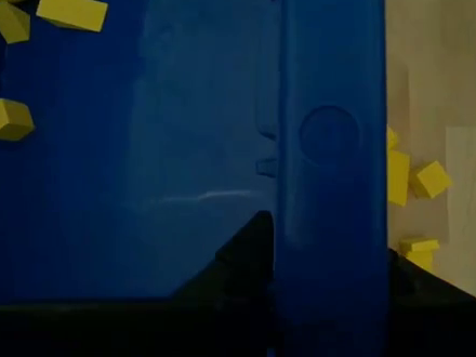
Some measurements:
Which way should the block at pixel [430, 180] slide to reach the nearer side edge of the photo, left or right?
right
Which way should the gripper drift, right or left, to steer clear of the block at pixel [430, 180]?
left
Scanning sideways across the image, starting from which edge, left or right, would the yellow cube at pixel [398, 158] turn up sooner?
right
